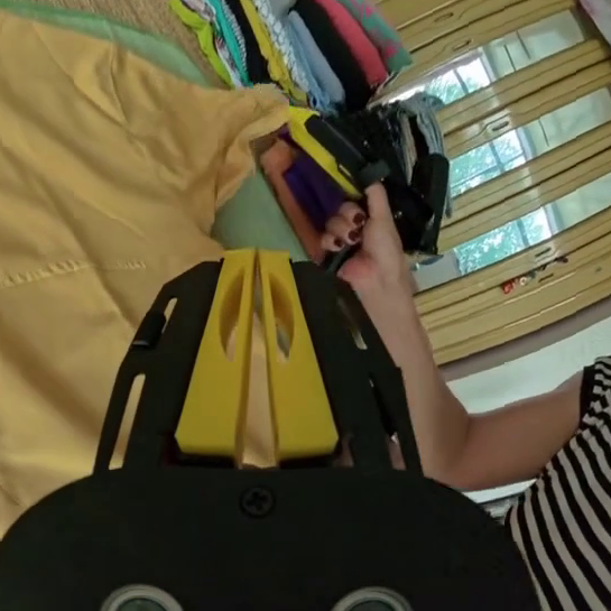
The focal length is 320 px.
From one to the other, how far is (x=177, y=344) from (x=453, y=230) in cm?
141.4

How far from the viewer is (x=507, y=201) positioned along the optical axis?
1173 mm

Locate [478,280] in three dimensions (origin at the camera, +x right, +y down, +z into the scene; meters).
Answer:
(0.803, -0.094, 1.357)

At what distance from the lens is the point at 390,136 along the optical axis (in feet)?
2.57

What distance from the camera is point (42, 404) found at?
0.445ft

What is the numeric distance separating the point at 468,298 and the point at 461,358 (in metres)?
0.36

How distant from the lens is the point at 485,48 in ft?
2.87

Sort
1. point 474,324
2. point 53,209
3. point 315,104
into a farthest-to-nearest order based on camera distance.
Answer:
point 474,324 > point 315,104 > point 53,209

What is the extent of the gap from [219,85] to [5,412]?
1.943 ft

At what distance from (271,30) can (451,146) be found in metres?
0.96

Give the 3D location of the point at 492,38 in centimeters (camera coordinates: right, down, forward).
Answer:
(79.1, -99.1, 83.5)

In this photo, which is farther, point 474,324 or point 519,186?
point 474,324

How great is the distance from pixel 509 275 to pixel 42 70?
1655mm

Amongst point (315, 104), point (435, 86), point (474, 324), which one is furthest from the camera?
point (474, 324)

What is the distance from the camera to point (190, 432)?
65 mm

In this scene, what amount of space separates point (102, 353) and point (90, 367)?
0.01 m

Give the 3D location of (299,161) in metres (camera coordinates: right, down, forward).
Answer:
(-0.005, -0.234, 0.484)

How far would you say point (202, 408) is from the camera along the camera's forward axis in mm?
70

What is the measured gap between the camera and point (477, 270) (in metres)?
1.34

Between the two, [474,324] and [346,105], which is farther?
[474,324]

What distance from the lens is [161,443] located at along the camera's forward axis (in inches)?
2.42

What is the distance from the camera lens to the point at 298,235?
53.7 cm

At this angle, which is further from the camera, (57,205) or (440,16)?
(440,16)
